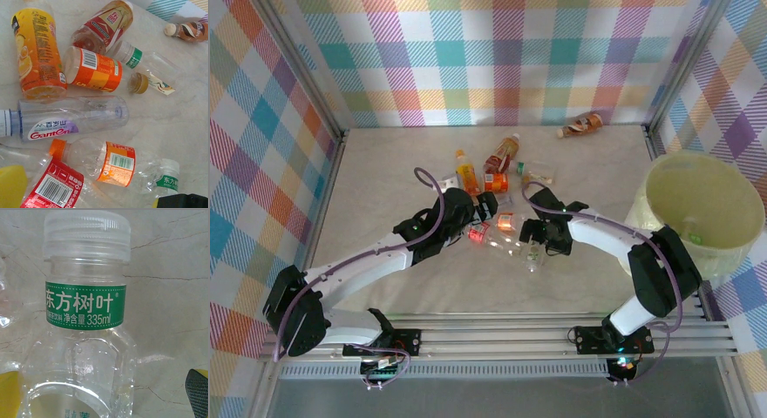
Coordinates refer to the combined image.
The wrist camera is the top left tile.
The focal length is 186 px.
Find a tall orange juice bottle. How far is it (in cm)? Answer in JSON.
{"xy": [37, 52], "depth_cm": 23.9}
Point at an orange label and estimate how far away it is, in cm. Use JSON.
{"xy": [110, 161], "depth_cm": 23.3}
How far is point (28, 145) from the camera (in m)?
0.247
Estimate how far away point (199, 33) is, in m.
0.548
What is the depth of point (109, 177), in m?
0.234
